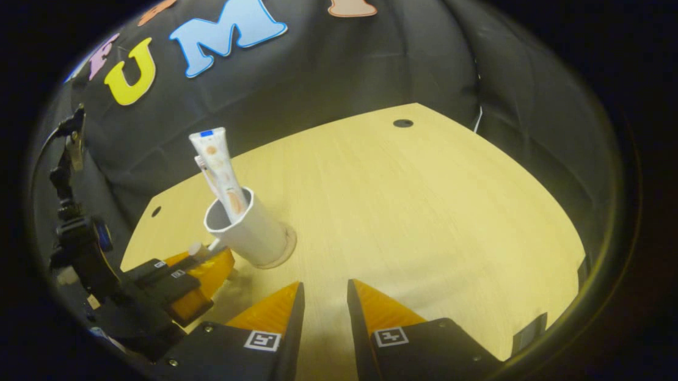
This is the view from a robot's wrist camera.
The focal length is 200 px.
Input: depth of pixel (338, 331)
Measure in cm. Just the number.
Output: 16
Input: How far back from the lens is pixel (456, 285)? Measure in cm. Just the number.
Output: 17
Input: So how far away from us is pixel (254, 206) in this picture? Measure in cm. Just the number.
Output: 21
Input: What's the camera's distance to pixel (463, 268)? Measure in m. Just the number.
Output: 0.18
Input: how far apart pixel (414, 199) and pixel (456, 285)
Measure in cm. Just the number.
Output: 16
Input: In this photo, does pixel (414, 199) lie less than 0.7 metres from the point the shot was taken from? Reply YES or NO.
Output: YES
